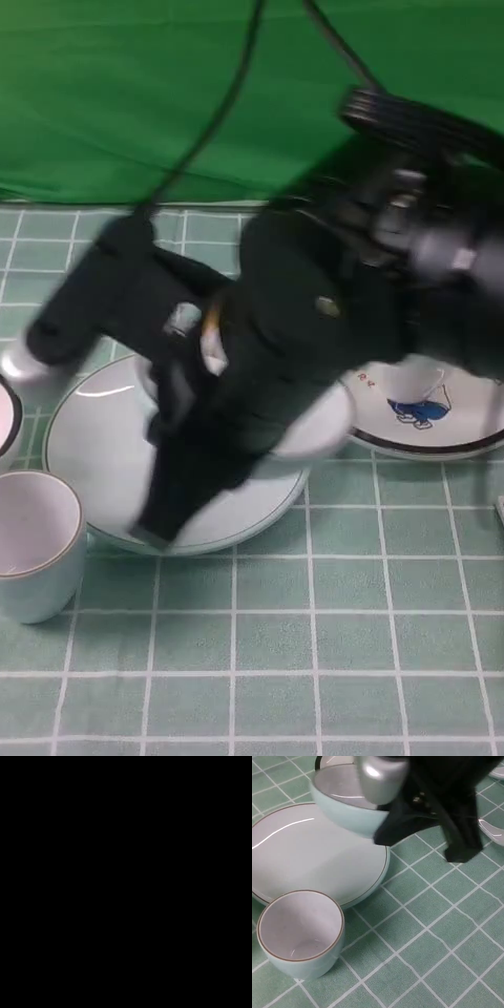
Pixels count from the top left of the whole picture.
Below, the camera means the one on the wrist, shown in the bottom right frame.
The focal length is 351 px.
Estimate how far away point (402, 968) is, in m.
0.369
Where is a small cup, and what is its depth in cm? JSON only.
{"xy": [300, 932], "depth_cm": 36.4}
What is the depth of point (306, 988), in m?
0.348
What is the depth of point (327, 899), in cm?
32.9
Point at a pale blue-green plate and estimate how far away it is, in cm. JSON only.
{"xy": [300, 853], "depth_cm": 44.3}
